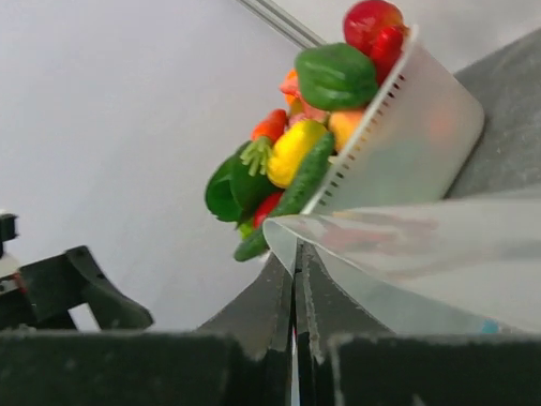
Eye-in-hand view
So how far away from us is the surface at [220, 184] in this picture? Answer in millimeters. Close to 597 mm.
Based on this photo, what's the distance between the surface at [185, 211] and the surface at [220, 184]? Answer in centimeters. Roughly 25 cm in a straight line.
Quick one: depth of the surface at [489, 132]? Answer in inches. It's roughly 21 in from the lens.
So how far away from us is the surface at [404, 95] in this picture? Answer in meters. The camera is 0.50 m from the surface at [404, 95].
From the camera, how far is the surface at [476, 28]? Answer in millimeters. The depth is 664 mm.
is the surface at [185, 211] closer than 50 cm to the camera no
